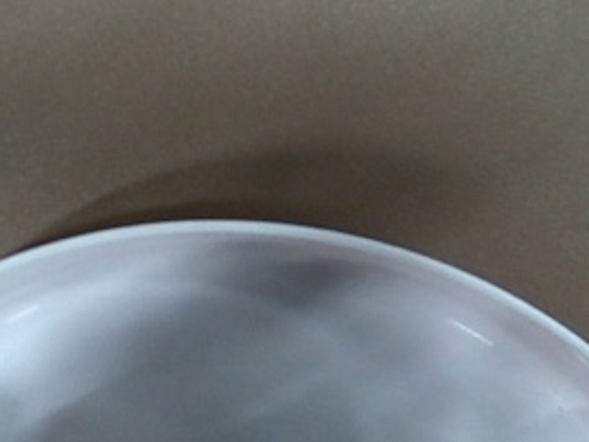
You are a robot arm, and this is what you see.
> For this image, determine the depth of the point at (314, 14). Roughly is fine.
Around 0.14m
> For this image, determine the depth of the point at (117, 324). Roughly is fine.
Around 0.15m
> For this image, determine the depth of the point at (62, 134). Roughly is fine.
Around 0.15m
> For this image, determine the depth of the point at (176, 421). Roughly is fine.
Around 0.16m
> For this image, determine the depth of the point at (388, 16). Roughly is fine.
Around 0.14m
